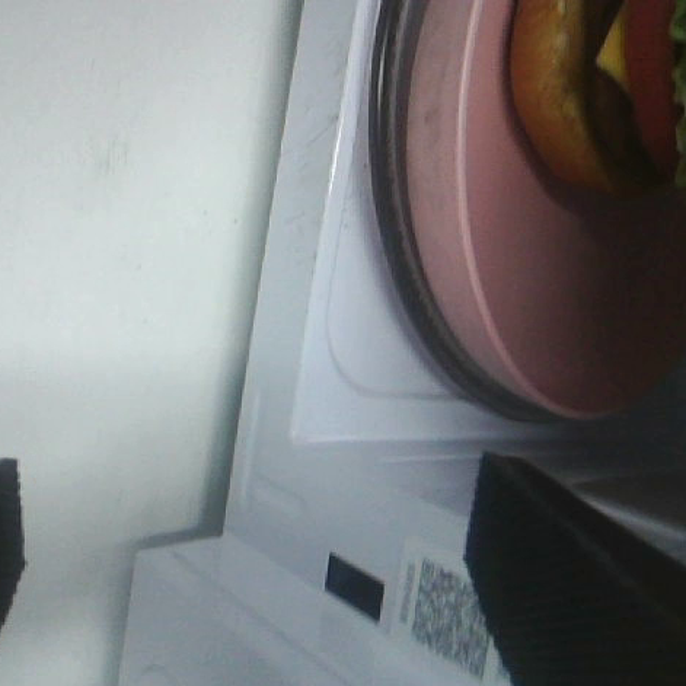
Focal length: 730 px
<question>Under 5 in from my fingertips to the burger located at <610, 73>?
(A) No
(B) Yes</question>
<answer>A</answer>
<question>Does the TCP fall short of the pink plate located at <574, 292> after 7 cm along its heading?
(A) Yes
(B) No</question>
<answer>A</answer>
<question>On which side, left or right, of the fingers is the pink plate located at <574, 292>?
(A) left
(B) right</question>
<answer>B</answer>
